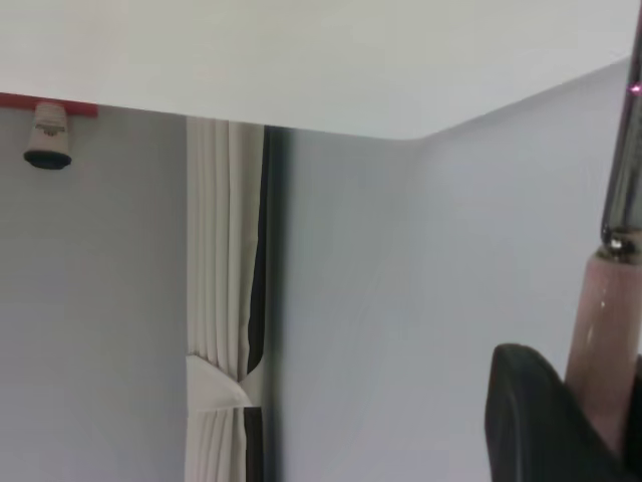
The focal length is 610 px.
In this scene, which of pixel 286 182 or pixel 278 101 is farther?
pixel 286 182

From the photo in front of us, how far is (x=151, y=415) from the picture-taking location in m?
1.190

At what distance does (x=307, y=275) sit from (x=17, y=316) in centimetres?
55.7

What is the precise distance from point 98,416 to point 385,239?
71.8 centimetres

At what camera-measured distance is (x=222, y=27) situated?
387 millimetres

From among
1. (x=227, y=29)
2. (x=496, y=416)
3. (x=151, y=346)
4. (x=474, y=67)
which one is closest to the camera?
(x=496, y=416)

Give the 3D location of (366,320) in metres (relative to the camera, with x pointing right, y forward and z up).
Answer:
(0.050, 0.793, -0.094)

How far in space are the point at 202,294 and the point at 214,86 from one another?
66.3 cm

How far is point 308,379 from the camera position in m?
0.956

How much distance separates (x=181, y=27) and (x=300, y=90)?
0.136 m

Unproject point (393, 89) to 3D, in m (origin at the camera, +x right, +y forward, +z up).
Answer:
(0.054, 0.500, 0.129)

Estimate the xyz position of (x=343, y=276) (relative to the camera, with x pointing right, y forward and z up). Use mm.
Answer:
(22, 858, -39)

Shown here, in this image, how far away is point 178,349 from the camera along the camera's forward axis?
121.6 cm

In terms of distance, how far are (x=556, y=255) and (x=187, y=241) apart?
0.864 metres

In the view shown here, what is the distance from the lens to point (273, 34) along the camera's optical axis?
1.288 ft

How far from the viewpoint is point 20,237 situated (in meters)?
1.134

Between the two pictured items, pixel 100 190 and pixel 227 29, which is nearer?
pixel 227 29

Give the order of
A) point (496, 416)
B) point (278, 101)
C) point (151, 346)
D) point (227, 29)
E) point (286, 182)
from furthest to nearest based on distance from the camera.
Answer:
1. point (151, 346)
2. point (286, 182)
3. point (278, 101)
4. point (227, 29)
5. point (496, 416)

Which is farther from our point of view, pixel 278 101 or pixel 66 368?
pixel 66 368

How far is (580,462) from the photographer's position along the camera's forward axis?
85mm

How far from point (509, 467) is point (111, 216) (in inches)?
46.11

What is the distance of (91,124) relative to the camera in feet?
3.880

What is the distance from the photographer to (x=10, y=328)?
44.03 inches
